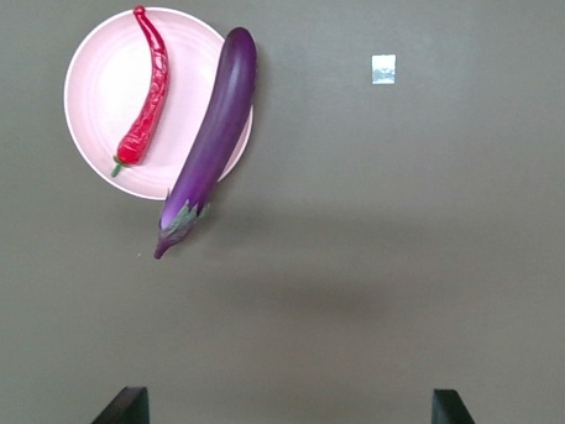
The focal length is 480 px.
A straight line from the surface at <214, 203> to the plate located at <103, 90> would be 171 mm long.
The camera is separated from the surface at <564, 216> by 526 mm.
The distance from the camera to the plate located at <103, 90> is 542 mm.
